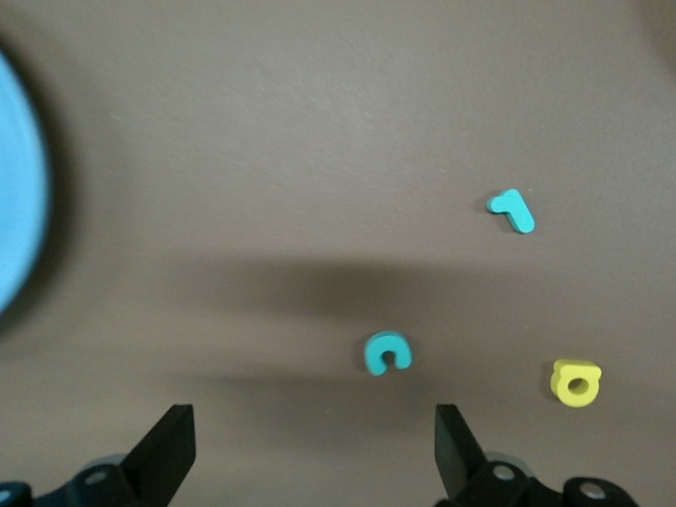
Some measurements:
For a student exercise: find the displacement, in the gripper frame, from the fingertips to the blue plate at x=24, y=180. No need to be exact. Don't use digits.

Left fourteen centimetres, up ten centimetres, forward four centimetres

